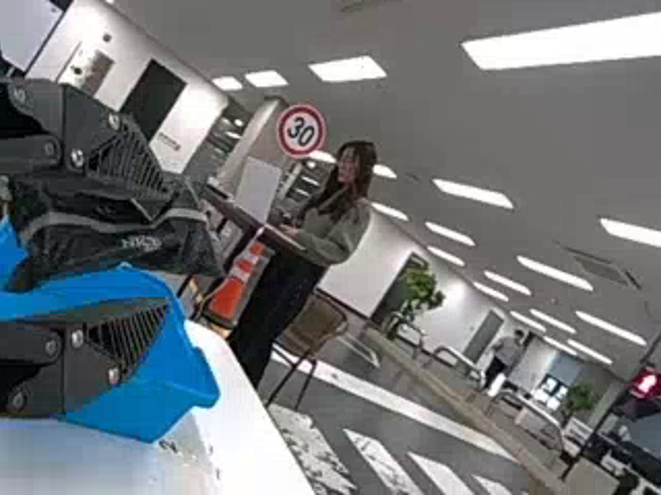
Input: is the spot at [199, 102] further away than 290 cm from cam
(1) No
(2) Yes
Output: (2)
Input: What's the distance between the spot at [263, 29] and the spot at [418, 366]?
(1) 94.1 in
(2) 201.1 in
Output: (2)
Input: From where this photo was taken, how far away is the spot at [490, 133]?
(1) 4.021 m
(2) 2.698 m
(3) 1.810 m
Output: (1)
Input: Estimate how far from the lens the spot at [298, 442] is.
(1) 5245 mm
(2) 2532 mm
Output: (2)
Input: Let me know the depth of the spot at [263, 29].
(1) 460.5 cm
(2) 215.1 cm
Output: (1)
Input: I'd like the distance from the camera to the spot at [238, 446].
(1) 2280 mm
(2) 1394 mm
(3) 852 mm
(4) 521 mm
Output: (4)
